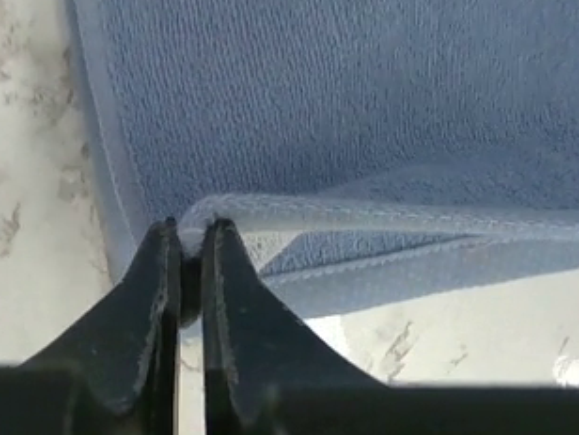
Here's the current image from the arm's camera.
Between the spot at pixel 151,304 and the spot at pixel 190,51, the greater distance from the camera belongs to the spot at pixel 190,51.
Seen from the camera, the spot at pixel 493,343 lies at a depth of 24.6 centimeters.
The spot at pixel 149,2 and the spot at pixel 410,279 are 11.2 centimeters apart.
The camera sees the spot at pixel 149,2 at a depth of 18.0 centimeters.
